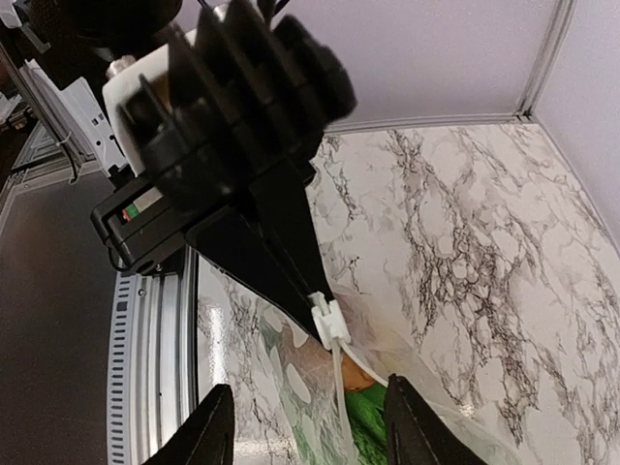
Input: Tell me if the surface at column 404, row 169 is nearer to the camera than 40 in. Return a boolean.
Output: True
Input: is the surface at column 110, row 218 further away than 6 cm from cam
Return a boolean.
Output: True
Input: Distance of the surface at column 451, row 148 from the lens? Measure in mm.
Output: 550 mm.
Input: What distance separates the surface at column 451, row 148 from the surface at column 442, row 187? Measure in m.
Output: 0.100 m.
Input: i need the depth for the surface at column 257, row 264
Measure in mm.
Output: 116 mm.
